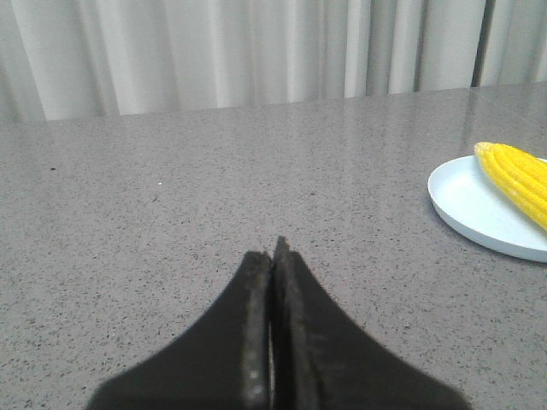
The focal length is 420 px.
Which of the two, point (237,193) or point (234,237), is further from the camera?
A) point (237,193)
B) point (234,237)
A
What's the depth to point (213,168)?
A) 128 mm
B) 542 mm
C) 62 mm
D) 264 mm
B
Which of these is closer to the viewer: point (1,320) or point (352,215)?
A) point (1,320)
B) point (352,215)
A
